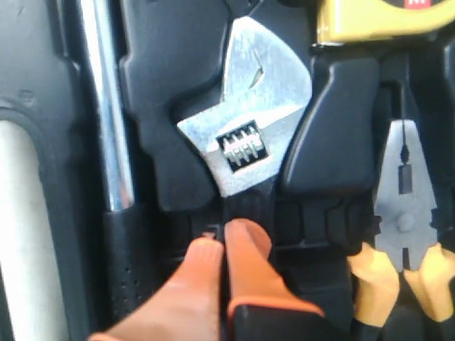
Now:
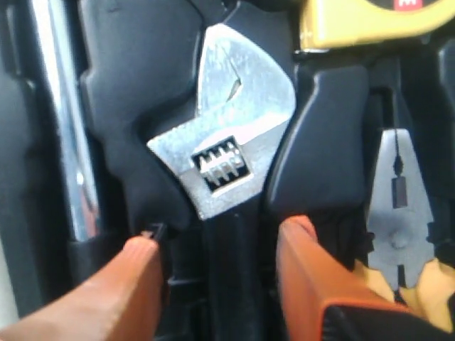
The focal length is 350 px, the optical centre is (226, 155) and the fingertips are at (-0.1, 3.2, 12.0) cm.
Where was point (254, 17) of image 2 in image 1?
[276, 11]
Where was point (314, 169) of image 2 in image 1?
[327, 153]
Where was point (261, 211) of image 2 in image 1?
[278, 191]
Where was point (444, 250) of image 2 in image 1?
[447, 237]
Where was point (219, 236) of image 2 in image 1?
[238, 213]
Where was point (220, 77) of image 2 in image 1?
[244, 66]
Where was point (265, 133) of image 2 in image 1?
[283, 119]
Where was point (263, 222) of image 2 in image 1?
[279, 202]
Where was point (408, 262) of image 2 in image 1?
[412, 245]
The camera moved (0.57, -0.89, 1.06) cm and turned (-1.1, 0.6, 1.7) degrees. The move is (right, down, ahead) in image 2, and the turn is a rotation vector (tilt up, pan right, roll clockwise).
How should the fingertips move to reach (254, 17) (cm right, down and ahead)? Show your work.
Match in image 1: (276, 11)
Lens distortion: small
With the camera's turn undone = (276, 11) rotated by (1.1, -0.6, -1.7) degrees = (268, 2)
Disparity in y = 2 - 17 = -15 px
Pixels from centre = 2 - 155 = -153 px
Depth = (focal length × move down - pixels from centre × move ahead) / disparity = (350 × (-0.89) - (-153) × 1.06) / (-15) = (-311.5 - (-162.18)) / (-15) = -149.32 / (-15) = 10.0 cm
Right of the camera = (x - centre x) × depth / focal length = (254 - 226) × 10.0 / 350 = 0.8 cm
Down from the camera = (y - centre y) × depth / focal length = (17 - 155) × 10.0 / 350 = -3.9 cm
From the fingertips = (right, down, depth) - fingertips = (0.8, -3.9, 10.0) - (-0.1, 3.2, 12.0) = (0.9, -7.1, -2.0) cm
Between the fingers? no
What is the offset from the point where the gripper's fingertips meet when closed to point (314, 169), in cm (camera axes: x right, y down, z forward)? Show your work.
Match in image 1: (327, 153)
Lens distortion: small
With the camera's turn undone = (327, 153) rotated by (1.1, -0.6, -1.7) degrees = (323, 143)
Disparity in y = 143 - 169 = -26 px
Pixels from centre = 143 - 155 = -12 px
Depth = (focal length × move down - pixels from centre × move ahead) / disparity = (350 × (-0.89) - (-12) × 1.06) / (-26) = (-311.5 - (-12.72)) / (-26) = -298.78 / (-26) = 11.5 cm
Right of the camera = (x - centre x) × depth / focal length = (314 - 226) × 11.5 / 350 = 2.9 cm
Down from the camera = (y - centre y) × depth / focal length = (169 - 155) × 11.5 / 350 = 0.5 cm
From the fingertips = (right, down, depth) - fingertips = (2.9, 0.5, 11.5) - (-0.1, 3.2, 12.0) = (3.0, -2.7, -0.5) cm
Between the fingers? no
